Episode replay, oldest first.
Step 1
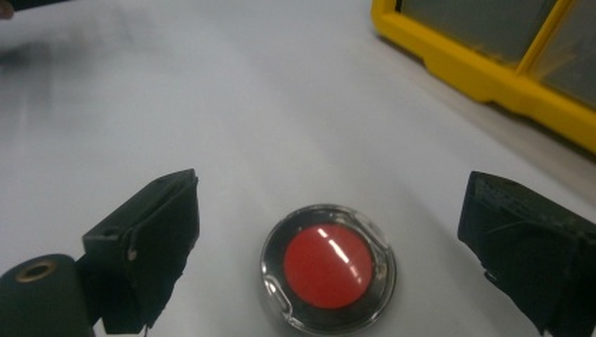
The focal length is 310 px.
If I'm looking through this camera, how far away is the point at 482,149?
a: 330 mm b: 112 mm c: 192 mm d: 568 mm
c
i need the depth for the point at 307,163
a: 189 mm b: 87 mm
a
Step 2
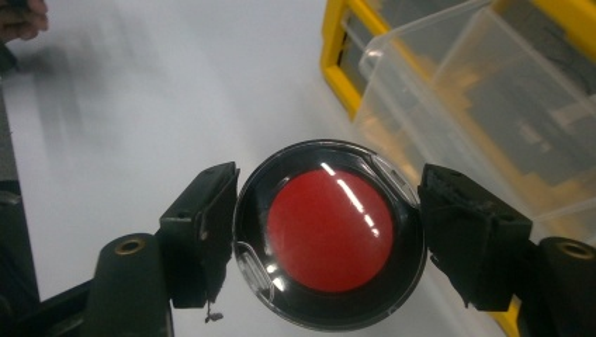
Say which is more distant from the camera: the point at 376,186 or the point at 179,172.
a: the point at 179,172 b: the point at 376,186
a
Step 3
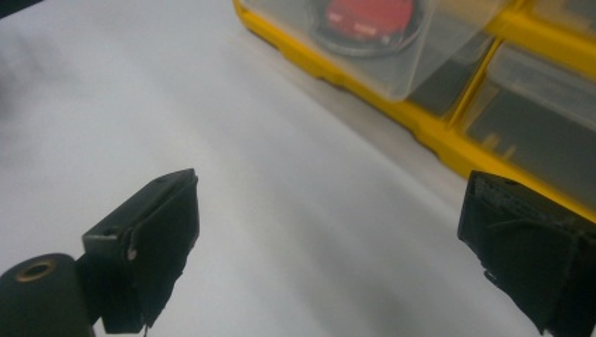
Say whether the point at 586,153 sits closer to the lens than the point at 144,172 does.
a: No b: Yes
b
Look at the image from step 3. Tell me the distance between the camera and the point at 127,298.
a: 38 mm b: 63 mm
b
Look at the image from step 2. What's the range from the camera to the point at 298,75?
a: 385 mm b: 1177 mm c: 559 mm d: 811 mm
a
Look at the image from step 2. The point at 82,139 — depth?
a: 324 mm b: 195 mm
a
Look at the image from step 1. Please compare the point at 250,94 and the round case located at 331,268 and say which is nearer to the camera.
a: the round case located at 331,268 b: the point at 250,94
a
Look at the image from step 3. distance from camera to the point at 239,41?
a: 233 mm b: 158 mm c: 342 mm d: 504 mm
c
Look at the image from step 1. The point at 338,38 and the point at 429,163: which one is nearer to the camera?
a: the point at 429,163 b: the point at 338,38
a
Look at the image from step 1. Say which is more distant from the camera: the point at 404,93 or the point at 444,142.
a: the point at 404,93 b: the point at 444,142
a
